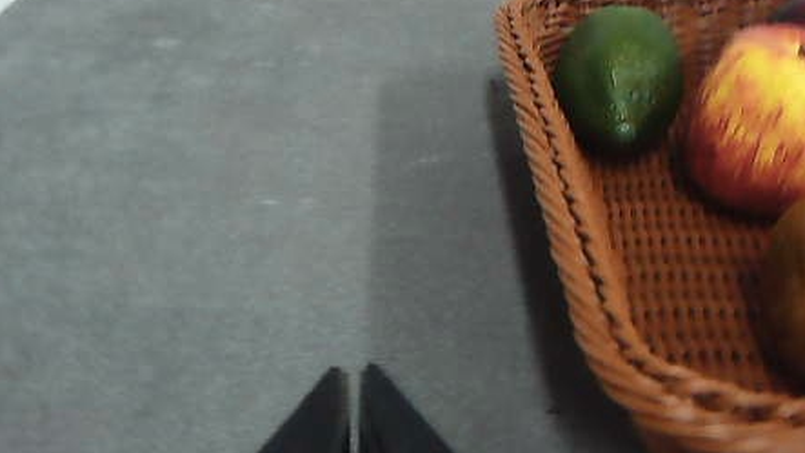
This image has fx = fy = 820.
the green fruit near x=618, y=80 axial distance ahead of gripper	9.5 inches
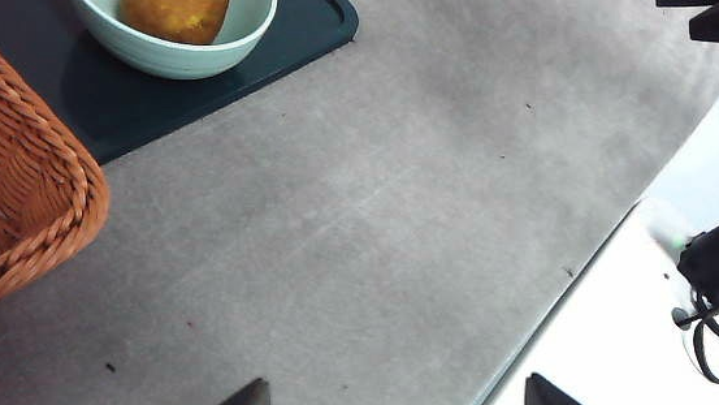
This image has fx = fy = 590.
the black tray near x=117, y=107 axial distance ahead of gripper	10.1 inches
